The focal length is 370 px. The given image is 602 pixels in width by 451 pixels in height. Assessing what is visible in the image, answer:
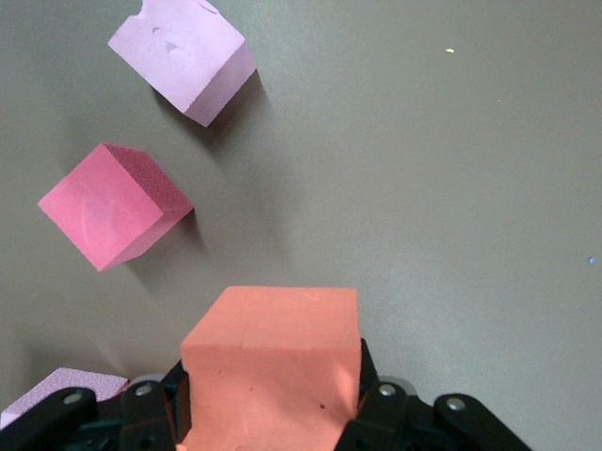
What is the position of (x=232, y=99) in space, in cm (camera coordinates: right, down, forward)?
(-5.5, -10.0, 28.0)

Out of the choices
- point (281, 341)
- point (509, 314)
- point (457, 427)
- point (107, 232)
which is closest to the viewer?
point (457, 427)

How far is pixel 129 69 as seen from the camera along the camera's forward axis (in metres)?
0.278

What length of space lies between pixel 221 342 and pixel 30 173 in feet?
0.873

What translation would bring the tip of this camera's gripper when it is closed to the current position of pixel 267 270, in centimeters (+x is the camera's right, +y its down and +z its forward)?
(-1.9, -2.9, 13.2)

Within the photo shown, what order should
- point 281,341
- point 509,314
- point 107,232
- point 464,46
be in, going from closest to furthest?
1. point 281,341
2. point 107,232
3. point 464,46
4. point 509,314

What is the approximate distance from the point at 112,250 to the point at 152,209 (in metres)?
0.038

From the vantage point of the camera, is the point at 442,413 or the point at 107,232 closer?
the point at 442,413

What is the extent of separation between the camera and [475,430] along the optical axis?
94 mm

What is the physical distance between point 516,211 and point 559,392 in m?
0.161

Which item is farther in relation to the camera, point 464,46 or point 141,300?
point 141,300

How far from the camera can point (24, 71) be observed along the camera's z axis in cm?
27.8

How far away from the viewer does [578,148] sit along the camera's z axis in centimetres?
28.3

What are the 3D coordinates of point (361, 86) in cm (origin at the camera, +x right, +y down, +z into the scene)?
(4.4, -10.9, 27.8)

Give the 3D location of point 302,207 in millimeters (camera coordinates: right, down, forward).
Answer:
(-1, -18, 290)

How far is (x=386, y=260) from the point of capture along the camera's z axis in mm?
295

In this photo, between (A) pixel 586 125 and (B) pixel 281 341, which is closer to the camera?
(B) pixel 281 341

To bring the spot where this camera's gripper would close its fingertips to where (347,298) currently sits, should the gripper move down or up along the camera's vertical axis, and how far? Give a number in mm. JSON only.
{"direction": "up", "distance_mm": 33}

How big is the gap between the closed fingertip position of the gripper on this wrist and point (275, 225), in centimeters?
14.4

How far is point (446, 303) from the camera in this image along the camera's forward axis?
29.9cm

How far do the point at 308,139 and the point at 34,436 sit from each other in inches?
9.39

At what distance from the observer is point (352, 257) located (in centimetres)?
29.5

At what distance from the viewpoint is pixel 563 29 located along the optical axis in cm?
27.2

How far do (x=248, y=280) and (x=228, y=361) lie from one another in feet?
0.586

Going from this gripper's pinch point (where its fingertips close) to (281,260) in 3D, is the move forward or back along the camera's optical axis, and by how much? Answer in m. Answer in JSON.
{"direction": "forward", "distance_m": 0.131}

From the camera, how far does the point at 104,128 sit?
283mm

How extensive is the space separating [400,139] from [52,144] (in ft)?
0.897
